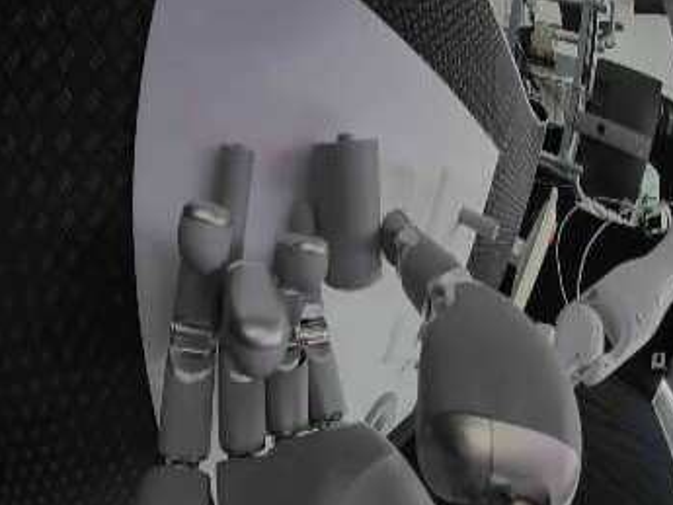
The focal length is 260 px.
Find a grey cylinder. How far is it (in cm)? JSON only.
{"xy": [346, 178], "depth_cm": 12.0}
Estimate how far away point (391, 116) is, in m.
0.156
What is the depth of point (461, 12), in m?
0.172
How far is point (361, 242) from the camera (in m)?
0.130
